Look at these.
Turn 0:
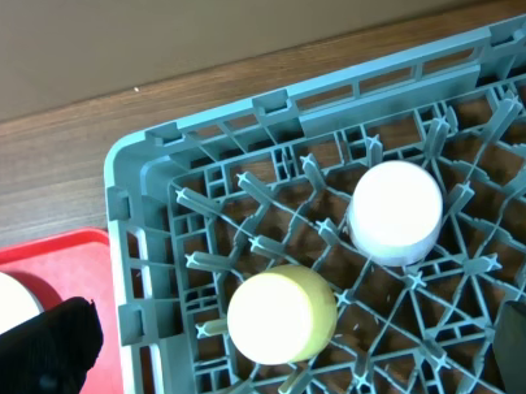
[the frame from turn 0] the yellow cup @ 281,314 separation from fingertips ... 0.186 meters
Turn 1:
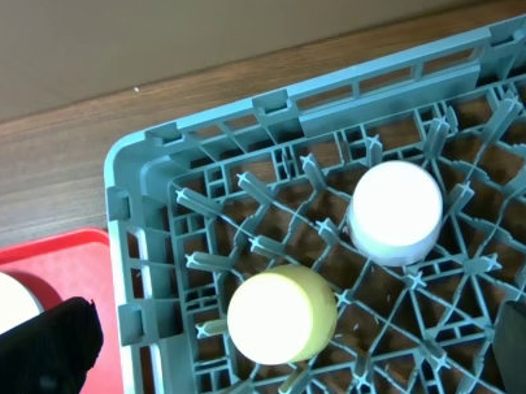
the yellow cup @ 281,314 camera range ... 0.270 meters
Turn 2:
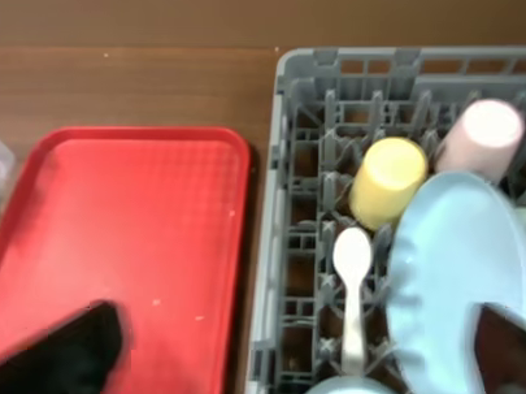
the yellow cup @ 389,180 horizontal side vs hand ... Right
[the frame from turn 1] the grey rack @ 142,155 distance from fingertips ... 0.311 meters
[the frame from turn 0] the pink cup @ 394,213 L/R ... Right
